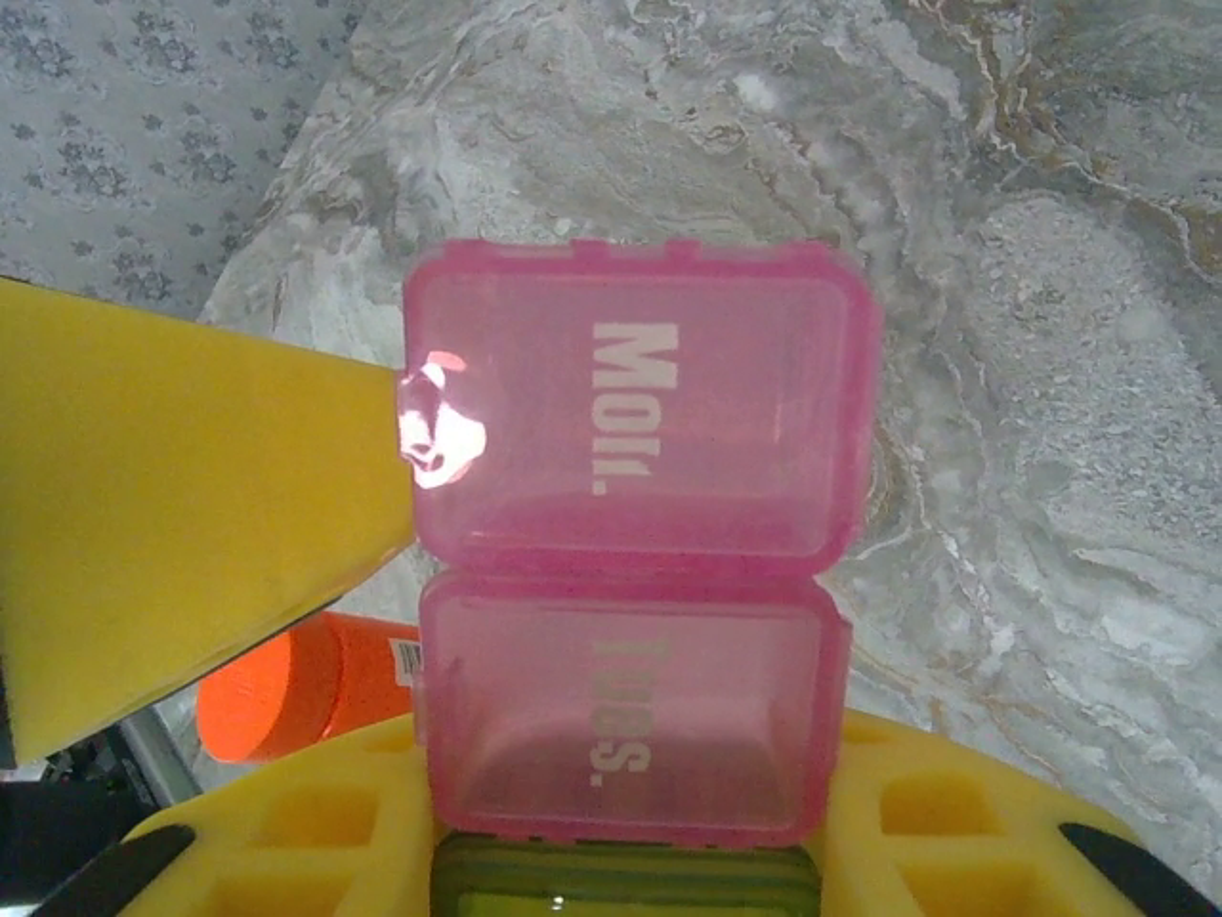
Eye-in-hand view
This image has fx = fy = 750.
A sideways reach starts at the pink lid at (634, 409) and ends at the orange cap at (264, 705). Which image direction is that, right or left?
left
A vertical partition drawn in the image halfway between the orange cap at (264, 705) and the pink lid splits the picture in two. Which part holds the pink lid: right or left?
right
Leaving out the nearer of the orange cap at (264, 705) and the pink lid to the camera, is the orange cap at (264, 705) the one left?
yes
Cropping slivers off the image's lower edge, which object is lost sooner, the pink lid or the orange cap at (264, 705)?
the orange cap
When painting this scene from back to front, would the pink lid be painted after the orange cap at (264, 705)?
yes
